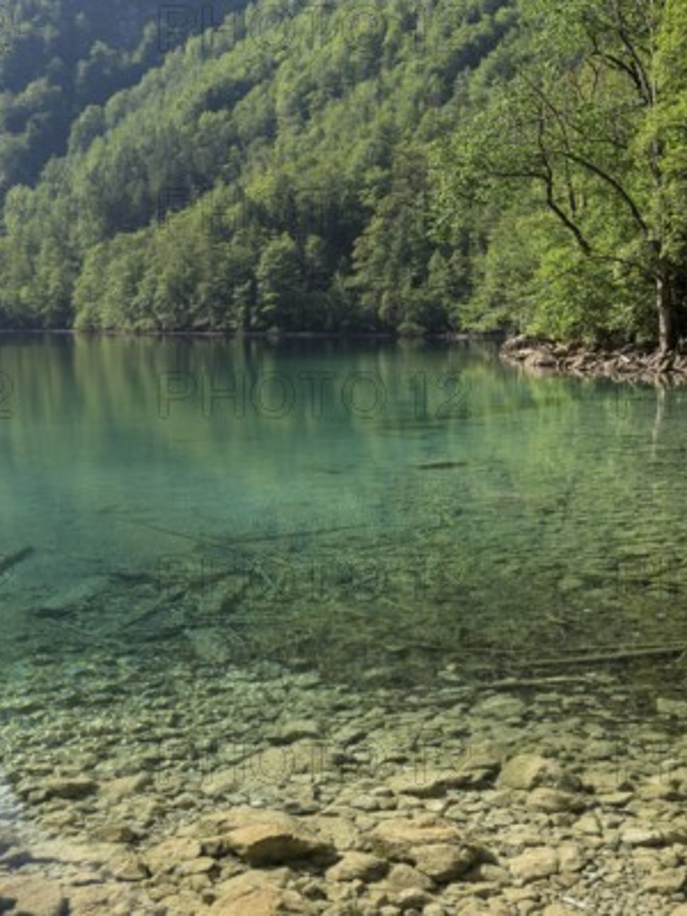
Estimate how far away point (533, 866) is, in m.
5.430
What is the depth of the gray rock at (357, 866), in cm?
541.8
